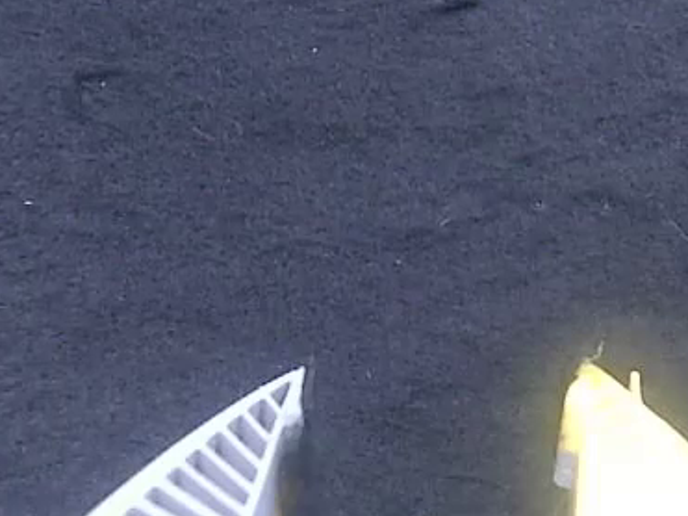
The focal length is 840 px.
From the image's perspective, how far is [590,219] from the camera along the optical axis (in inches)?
8.39

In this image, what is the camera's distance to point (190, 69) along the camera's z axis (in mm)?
219

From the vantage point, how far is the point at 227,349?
188 millimetres

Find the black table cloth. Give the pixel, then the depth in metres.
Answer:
(384,64), 0.228 metres

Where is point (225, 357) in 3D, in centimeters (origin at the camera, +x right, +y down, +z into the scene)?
(-2.6, 2.2, 18.7)

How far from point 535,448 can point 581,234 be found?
2.27 inches

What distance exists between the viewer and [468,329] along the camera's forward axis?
0.196 metres

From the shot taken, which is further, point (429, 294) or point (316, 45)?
point (316, 45)

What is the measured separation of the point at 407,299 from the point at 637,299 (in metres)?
0.058

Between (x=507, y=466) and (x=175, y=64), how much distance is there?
0.422 feet

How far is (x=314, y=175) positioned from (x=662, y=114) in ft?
0.329

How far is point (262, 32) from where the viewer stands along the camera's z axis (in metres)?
0.227

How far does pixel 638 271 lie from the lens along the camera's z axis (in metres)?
0.208

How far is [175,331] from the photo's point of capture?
0.188 meters

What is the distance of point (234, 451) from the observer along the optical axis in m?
0.115

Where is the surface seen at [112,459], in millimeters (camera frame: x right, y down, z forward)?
(-47, 41, 175)

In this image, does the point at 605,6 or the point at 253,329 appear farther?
the point at 605,6
